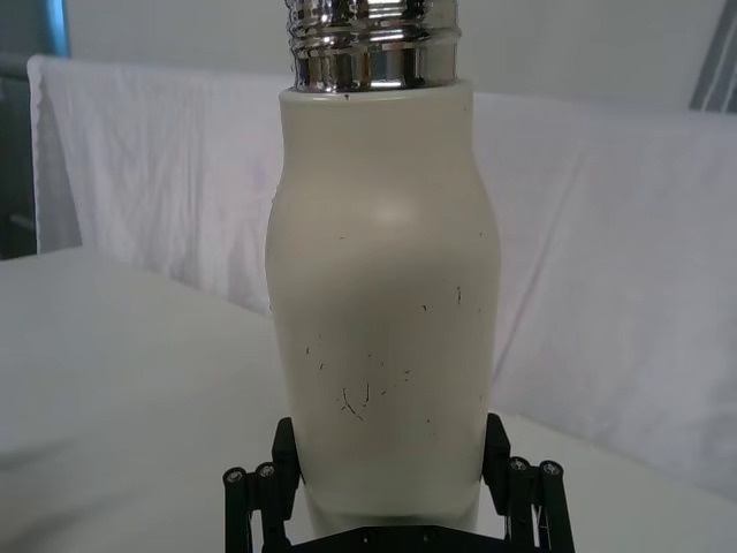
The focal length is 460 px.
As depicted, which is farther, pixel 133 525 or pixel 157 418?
pixel 157 418

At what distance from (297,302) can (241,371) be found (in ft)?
1.34

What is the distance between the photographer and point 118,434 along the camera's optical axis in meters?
0.38

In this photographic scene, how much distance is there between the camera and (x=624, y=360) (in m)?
0.46

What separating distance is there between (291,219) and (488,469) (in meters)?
0.11

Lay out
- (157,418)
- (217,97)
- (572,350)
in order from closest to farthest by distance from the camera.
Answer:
(157,418) → (572,350) → (217,97)

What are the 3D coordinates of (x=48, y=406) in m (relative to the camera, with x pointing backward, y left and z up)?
(-0.404, 0.292, -0.110)

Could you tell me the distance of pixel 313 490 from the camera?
148 millimetres

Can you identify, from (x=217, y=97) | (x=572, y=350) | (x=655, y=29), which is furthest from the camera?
(x=217, y=97)

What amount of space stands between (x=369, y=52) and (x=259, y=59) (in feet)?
2.55

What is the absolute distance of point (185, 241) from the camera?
0.74 meters

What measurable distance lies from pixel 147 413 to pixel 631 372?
0.47m

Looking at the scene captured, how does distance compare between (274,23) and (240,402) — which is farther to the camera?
(274,23)

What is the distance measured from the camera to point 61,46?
1.13 meters

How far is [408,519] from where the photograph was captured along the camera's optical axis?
142 millimetres

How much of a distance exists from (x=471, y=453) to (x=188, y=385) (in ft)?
1.26

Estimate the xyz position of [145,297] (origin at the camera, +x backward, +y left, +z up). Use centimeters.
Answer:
(-63.0, 31.8, -2.0)

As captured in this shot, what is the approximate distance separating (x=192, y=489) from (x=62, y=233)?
81.2 centimetres

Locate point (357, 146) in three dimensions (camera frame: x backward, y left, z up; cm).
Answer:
(-9.8, 0.3, 3.0)

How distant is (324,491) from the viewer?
0.14 meters

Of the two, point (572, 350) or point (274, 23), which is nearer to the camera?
point (572, 350)

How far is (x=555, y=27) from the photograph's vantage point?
1.919 ft

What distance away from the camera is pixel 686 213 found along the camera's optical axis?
403 mm
